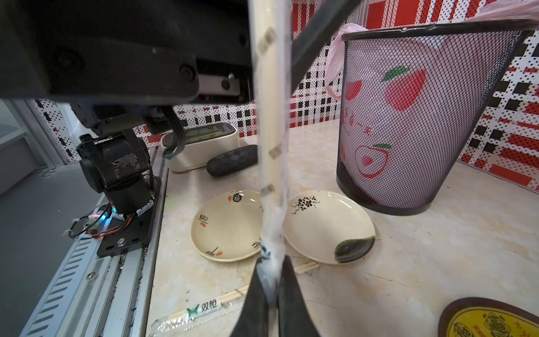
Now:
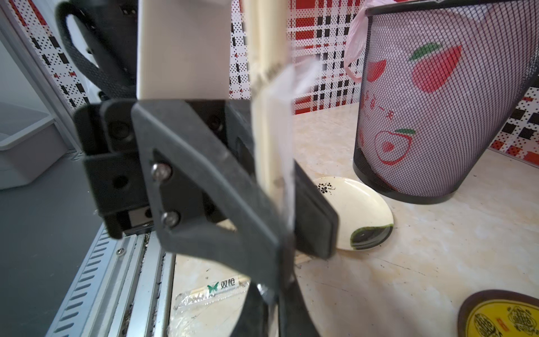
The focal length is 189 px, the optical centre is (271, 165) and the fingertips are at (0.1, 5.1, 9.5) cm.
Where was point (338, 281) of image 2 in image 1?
[323, 297]
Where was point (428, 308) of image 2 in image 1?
[411, 320]
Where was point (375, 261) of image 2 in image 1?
[359, 274]
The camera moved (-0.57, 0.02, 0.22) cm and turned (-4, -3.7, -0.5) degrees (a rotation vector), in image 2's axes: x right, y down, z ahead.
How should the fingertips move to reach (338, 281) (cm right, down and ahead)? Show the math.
Same point in image 1: (323, 297)
Lens distortion: small
Corrected for the turn = (323, 297) rotated by (4, 3.7, 0.5) degrees = (333, 281)
Parallax in x = 333 - 338 = -5 px, too small to triangulate
Depth by eye ≈ 24.2 cm
Right of the camera ≈ 8.7 cm
Down from the camera ≈ 13.9 cm
From the fingertips = (right, down, depth) - fingertips = (8.7, 13.9, 24.2) - (0.1, 5.1, 9.5) = (8.6, 8.8, 14.7) cm
Between the fingers? no
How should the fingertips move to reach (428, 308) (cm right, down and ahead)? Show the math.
Same point in image 1: (411, 320)
Lens distortion: small
Corrected for the turn = (411, 320) rotated by (4, 3.7, 0.5) degrees = (421, 307)
Parallax in x = 421 - 428 = -7 px, too small to triangulate
Depth by eye ≈ 21.4 cm
Right of the camera ≈ 17.9 cm
Down from the camera ≈ 15.2 cm
From the fingertips = (right, down, depth) - fingertips = (17.9, 15.2, 21.4) - (0.1, 5.1, 9.5) = (17.8, 10.1, 11.9) cm
Between the fingers? no
